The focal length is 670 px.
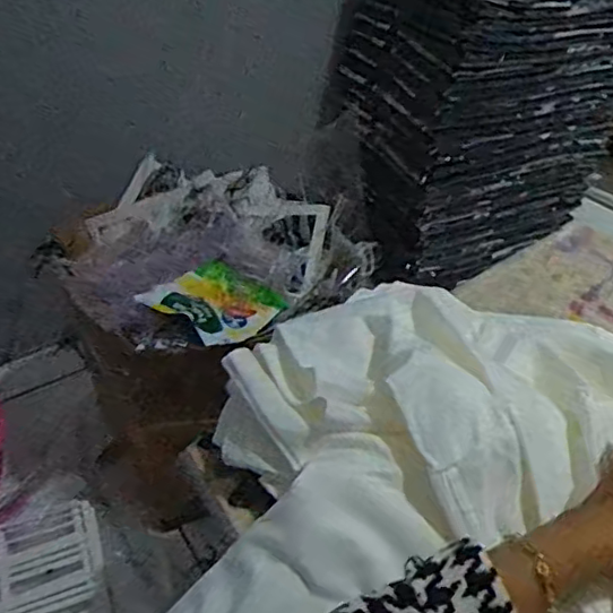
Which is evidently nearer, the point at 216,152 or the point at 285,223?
the point at 285,223

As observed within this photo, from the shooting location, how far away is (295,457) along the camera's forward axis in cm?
43.9

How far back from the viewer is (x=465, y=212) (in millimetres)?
1031

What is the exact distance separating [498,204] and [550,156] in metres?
0.107

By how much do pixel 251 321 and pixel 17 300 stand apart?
37.9 cm

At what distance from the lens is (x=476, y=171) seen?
3.278 ft

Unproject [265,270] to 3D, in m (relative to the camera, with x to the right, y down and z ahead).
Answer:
(-0.047, -0.040, 0.762)

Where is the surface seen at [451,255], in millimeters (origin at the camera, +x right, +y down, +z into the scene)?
(228, -81, 1059)

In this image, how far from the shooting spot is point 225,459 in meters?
0.480

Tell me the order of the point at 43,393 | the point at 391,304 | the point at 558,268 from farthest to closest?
1. the point at 43,393
2. the point at 558,268
3. the point at 391,304

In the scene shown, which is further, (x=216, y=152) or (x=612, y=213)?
(x=612, y=213)

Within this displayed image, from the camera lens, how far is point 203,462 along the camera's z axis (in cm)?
52.9

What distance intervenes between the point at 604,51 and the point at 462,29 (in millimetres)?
252

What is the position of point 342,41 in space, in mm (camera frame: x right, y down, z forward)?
(56, -414, 1055)

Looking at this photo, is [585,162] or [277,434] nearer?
[277,434]

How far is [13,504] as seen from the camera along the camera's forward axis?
2.422 ft

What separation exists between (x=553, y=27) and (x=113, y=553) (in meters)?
0.867

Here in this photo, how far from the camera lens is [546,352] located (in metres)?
0.480

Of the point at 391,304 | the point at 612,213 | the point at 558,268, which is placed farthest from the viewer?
the point at 612,213

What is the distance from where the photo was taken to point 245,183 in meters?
0.813

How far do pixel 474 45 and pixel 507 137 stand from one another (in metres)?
0.158

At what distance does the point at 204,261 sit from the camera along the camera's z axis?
77.7 centimetres

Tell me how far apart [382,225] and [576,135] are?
0.348 metres
